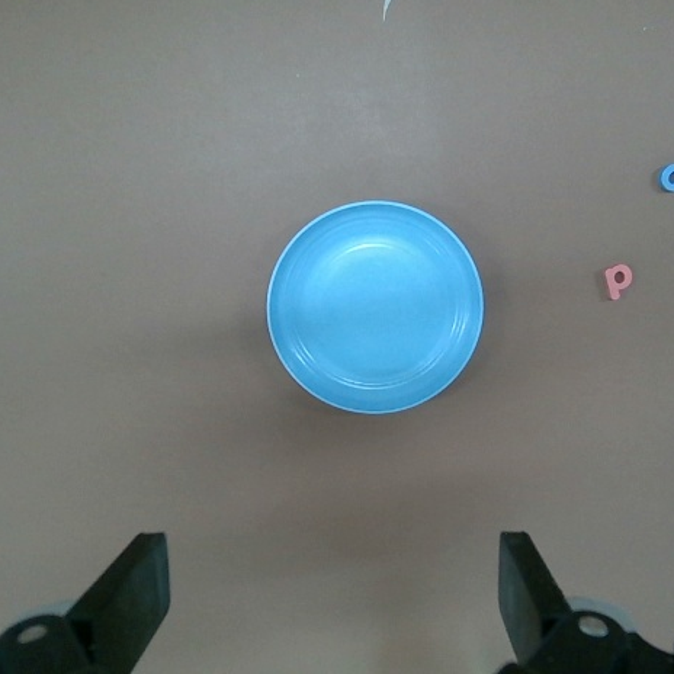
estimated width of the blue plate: 20 cm
